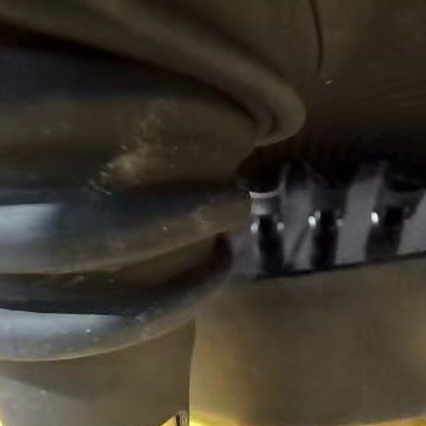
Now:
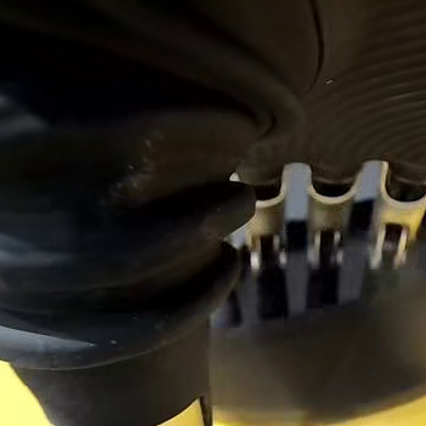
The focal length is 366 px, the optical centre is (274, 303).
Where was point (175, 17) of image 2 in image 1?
on the gripper
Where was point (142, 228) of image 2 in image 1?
on the gripper
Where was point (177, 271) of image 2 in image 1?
on the gripper
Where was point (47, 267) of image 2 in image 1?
on the gripper
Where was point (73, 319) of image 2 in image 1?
on the gripper
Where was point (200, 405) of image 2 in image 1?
on the gripper
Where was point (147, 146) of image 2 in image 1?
on the gripper
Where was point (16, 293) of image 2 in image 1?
on the gripper
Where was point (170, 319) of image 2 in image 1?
on the gripper
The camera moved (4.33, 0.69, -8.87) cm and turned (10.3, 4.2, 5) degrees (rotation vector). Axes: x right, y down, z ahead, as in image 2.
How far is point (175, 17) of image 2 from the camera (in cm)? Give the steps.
Same point in image 1: it moves with the camera, so can't triangulate
Depth ~ 3.9 cm
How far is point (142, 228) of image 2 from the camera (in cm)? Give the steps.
Same point in image 1: it moves with the camera, so can't triangulate
Depth ~ 4.7 cm
